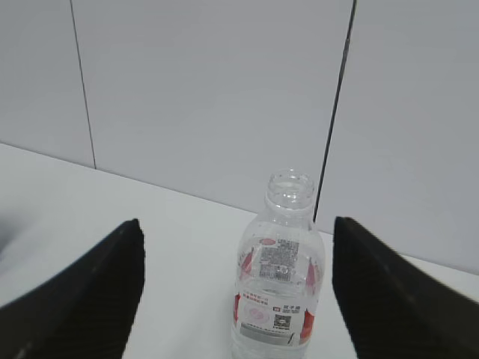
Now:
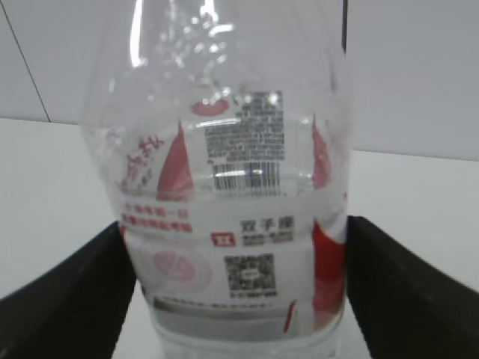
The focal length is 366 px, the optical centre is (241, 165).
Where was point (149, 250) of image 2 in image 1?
[248, 308]
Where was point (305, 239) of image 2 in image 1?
[302, 313]
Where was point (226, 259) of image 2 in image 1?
[275, 315]
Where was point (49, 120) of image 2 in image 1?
[94, 167]
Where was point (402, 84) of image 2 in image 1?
[355, 199]
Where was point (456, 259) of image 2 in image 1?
hidden
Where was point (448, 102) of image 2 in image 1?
[382, 215]
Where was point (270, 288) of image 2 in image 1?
[287, 327]
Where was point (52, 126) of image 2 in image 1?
[97, 172]
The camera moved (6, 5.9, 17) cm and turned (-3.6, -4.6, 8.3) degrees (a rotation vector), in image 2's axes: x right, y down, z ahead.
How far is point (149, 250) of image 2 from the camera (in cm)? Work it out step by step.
Same point in image 1: (248, 308)
Lens distortion: small
With the camera's turn undone = (248, 308) rotated by (3.6, 4.6, -8.3) degrees = (296, 278)
Parallax in x = 296 - 149 = 147 px
Pixels from centre = 296 - 241 = 55 px
Depth = (focal length * move right - pixels from centre * move ahead) / parallax = (366 * 6 - 55 * 17) / 147 = (2196 - 935) / 147 = 1261 / 147 = 8.6 cm
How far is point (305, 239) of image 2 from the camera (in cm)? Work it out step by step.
Same point in image 1: (302, 313)
Lens distortion: small
With the camera's turn undone = (302, 313) rotated by (3.6, 4.6, -8.3) degrees = (350, 277)
Parallax in x = 350 - 305 = 45 px
Pixels from centre = 350 - 241 = 109 px
Depth = (focal length * move right - pixels from centre * move ahead) / parallax = (366 * 6 - 109 * 17) / 45 = (2196 - 1853) / 45 = 343 / 45 = 7.6 cm
